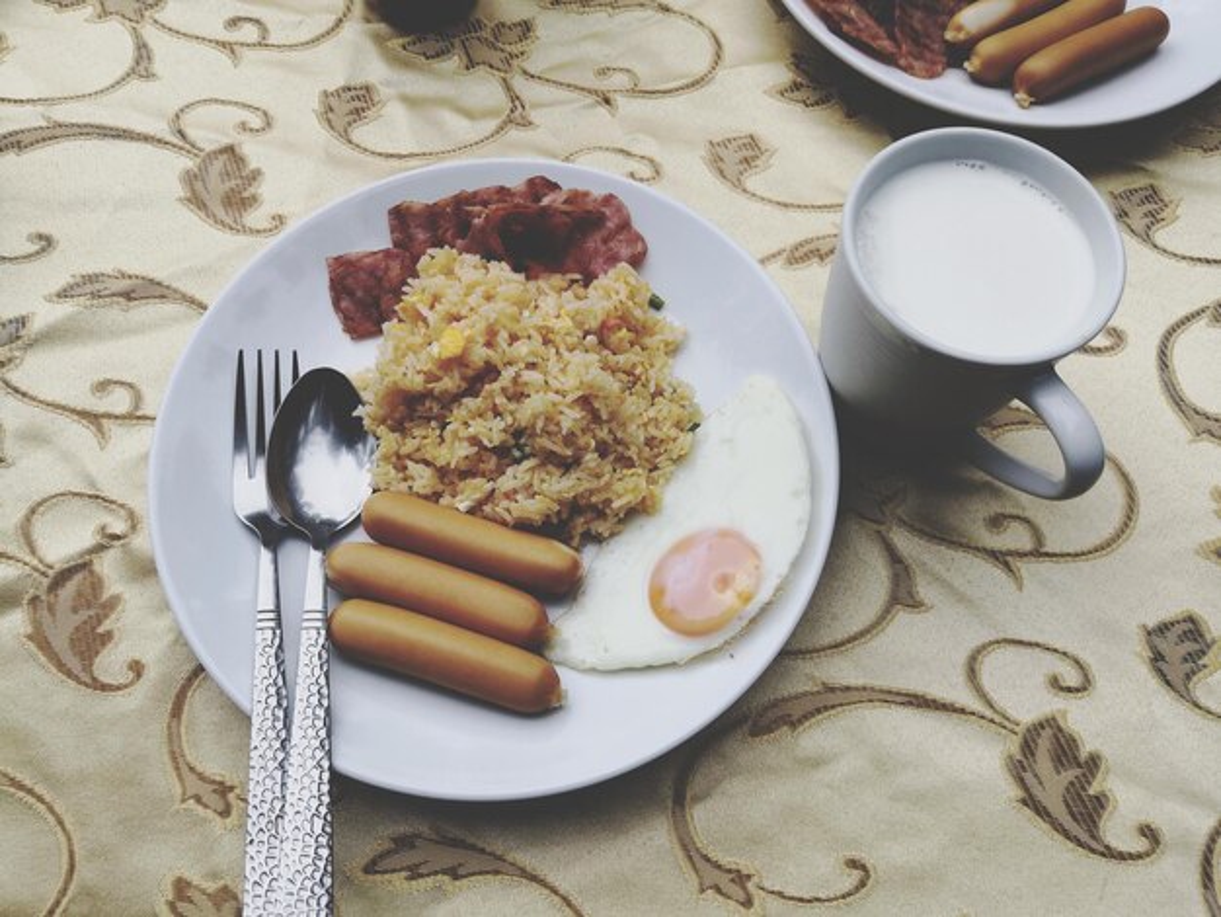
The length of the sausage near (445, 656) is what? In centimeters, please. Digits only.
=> 8.1
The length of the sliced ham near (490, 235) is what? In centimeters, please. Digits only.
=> 11.7
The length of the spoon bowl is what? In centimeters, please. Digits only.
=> 6.4
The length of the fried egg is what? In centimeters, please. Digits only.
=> 11.3
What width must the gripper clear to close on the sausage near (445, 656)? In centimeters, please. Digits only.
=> 2.0
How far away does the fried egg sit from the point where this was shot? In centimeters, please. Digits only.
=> 55.7
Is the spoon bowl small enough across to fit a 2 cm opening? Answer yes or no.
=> no
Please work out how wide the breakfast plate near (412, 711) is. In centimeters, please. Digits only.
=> 23.9
